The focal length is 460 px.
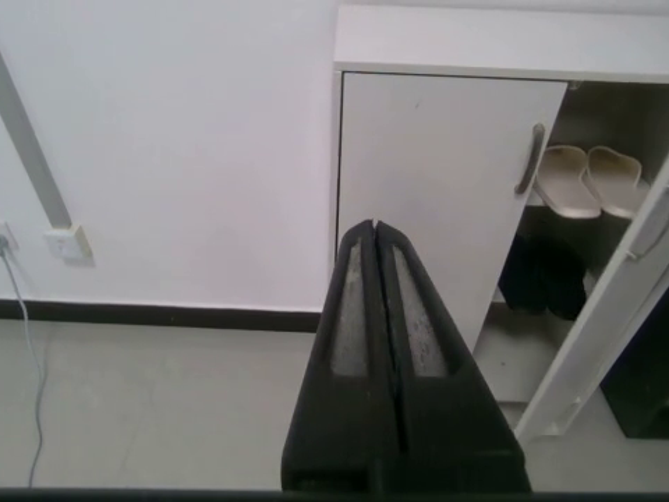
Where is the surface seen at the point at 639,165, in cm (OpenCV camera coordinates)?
(40.5, -11.4, 60.2)

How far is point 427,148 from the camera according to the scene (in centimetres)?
47.5

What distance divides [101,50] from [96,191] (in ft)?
0.847

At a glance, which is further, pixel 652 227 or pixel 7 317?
pixel 7 317

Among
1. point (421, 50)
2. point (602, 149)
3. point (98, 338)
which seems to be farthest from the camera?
point (98, 338)

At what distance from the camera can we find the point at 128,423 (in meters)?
0.881

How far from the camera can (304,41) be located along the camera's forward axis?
64.9cm

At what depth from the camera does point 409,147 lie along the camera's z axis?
47.3cm

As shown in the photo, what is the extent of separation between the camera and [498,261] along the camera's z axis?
0.584 m

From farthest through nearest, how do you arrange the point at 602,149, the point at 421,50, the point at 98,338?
the point at 98,338
the point at 602,149
the point at 421,50

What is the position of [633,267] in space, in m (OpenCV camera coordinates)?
(0.345, 0.019, 0.521)

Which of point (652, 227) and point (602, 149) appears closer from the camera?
point (652, 227)

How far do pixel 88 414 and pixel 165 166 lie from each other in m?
0.517

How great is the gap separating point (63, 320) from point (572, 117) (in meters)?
1.115

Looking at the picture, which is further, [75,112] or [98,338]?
[98,338]

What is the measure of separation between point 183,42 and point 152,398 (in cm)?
67.1

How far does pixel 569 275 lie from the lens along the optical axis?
0.743m

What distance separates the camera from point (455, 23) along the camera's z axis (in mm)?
530

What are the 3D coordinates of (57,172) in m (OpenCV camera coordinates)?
(-0.485, -0.138, 0.798)

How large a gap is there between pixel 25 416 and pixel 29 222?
0.380m

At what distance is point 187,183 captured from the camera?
2.647 ft

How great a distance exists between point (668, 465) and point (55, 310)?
1308mm

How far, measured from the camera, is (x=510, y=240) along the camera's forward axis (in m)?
0.562
